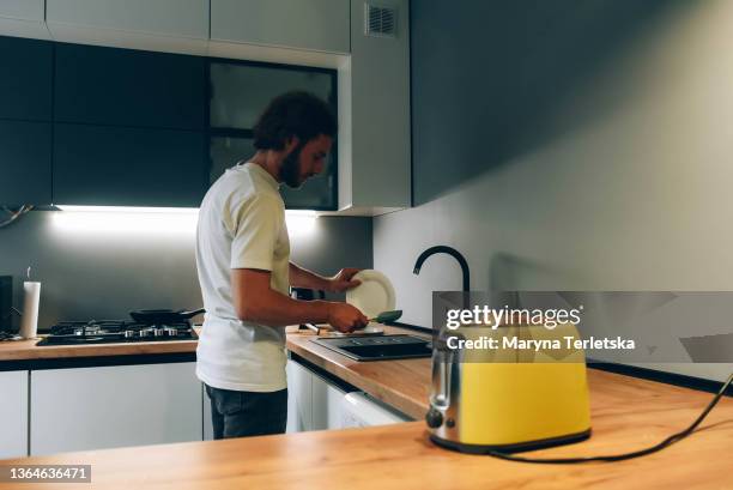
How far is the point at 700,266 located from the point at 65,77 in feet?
7.78

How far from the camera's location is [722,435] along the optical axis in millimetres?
893

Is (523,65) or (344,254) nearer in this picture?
(523,65)

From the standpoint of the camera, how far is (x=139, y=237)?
9.04 feet

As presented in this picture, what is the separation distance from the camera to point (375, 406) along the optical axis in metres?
1.41

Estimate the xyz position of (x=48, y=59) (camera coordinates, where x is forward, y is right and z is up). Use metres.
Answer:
(2.43, -1.28, 0.75)

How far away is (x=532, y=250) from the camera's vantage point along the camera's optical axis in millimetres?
1843

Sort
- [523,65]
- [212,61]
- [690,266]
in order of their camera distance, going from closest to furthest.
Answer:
[690,266], [523,65], [212,61]

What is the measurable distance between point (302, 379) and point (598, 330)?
3.42ft

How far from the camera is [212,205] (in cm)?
149

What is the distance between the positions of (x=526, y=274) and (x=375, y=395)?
0.73 m

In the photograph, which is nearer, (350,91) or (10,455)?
(10,455)

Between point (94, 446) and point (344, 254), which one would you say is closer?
point (94, 446)

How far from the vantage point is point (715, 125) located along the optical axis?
1.25 m

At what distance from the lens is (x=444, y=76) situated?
245 cm

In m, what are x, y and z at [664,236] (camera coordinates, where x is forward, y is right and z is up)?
(1.36, 0.68, 0.02)

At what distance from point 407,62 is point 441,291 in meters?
1.11

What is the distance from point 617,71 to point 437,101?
1.07 metres

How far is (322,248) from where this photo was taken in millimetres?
3082

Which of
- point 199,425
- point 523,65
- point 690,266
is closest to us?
point 690,266

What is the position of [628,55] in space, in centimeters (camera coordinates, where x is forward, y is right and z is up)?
(147, 64, 46)

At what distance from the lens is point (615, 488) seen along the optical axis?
0.68 metres

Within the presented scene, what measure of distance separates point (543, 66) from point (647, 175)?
0.55 meters
